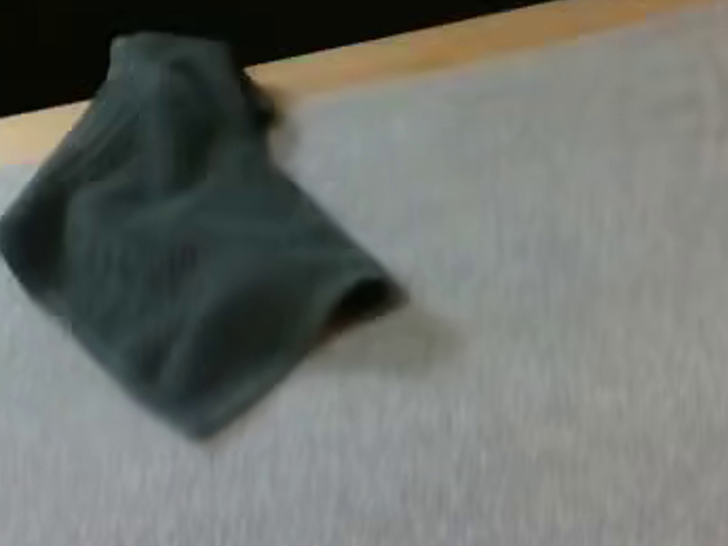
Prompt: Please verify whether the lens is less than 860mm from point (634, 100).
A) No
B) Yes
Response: B

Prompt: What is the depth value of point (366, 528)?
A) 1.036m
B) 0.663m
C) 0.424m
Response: C

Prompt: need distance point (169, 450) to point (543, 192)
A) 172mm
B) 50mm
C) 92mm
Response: A

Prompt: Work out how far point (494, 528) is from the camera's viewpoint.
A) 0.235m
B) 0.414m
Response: B

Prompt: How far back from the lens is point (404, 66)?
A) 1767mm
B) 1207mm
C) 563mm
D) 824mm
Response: C

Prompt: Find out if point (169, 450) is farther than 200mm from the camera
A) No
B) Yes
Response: B

